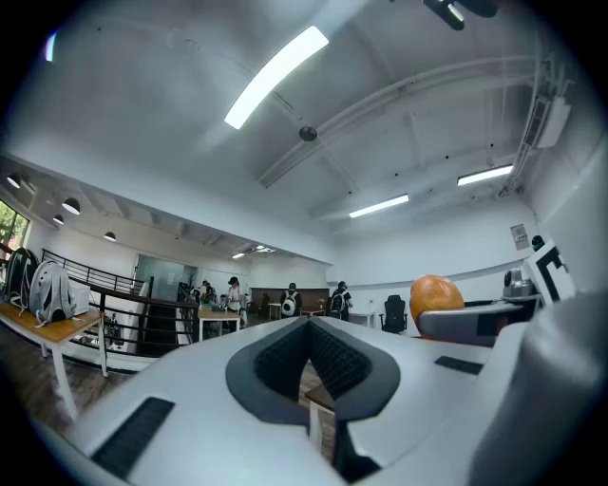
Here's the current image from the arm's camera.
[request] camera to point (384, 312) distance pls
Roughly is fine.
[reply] Estimated at 3.5 m.
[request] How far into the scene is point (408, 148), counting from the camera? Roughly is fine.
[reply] Approximately 2.0 m.
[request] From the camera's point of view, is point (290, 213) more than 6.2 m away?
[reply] no
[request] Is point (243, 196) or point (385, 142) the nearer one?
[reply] point (385, 142)
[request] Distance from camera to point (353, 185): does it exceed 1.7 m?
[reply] yes
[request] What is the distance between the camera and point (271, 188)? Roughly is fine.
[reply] About 3.2 m from the camera.
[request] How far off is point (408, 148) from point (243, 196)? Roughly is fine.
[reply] Roughly 3.2 m.
